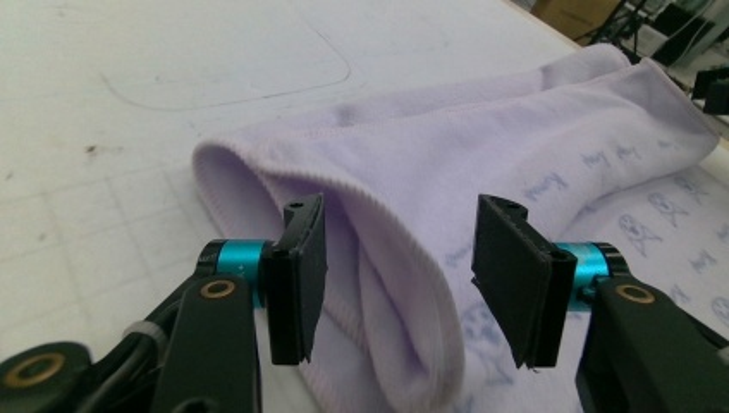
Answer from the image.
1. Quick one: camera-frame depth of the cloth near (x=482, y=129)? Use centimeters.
19.0 cm
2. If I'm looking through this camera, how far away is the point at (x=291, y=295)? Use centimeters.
6.8 cm
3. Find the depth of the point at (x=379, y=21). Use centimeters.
32.2 cm
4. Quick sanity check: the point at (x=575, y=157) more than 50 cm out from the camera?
no
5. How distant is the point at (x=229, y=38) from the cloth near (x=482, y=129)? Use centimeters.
16.7 cm
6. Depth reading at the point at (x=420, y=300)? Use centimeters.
8.9 cm
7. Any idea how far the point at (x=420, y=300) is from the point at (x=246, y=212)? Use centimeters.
7.6 cm
